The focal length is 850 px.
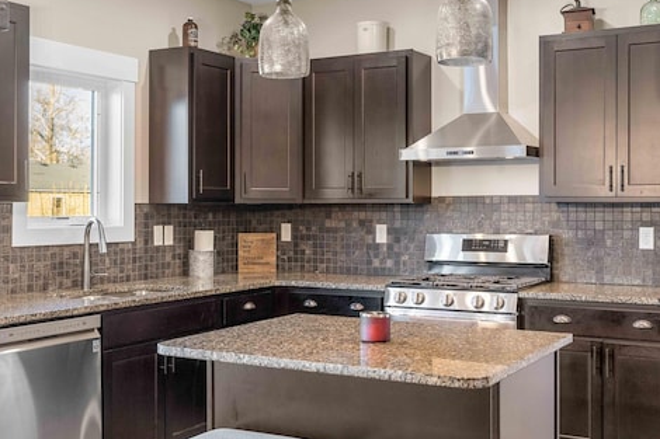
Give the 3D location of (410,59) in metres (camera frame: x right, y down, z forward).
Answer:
(0.49, -0.97, 5.17)

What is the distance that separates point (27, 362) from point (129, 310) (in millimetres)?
641

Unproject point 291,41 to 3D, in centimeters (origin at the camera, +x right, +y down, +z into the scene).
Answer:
(-12, -55, 264)

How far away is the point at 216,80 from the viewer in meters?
5.24

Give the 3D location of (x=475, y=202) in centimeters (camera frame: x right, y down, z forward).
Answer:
(90, -10, 528)

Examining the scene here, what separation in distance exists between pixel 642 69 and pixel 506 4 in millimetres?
1011

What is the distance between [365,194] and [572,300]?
1.52 m

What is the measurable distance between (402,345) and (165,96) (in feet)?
9.55

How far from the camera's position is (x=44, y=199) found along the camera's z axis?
4617 millimetres

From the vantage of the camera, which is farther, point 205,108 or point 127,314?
point 205,108

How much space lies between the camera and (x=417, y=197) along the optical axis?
5232mm

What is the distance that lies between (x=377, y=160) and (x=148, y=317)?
181 centimetres

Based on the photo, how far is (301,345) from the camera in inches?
106

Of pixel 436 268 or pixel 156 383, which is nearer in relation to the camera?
pixel 156 383

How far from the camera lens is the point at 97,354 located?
3901 mm

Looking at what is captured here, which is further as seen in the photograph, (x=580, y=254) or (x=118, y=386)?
(x=580, y=254)

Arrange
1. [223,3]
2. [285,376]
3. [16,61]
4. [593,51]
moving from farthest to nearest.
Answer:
[223,3] → [593,51] → [16,61] → [285,376]

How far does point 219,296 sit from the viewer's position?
4701mm

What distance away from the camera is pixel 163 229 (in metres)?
5.29

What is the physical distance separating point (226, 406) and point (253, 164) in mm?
2657

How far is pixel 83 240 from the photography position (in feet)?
15.4

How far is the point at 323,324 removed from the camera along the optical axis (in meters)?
3.21

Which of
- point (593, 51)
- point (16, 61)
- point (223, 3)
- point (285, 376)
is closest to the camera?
point (285, 376)
